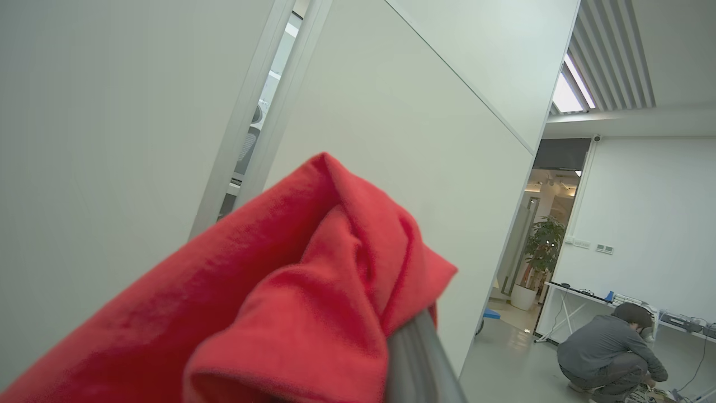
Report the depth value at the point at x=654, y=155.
About 3.171 meters
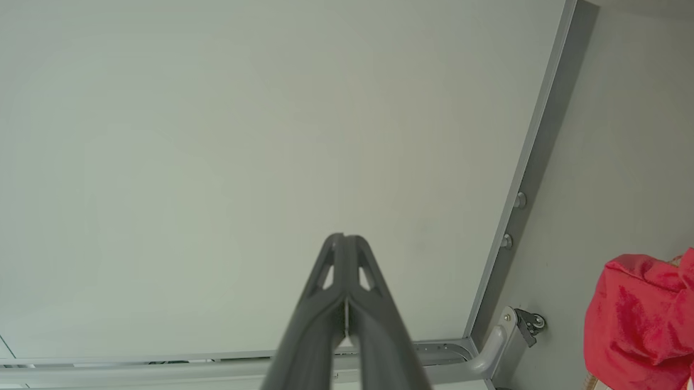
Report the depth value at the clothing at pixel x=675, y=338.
About 0.320 meters
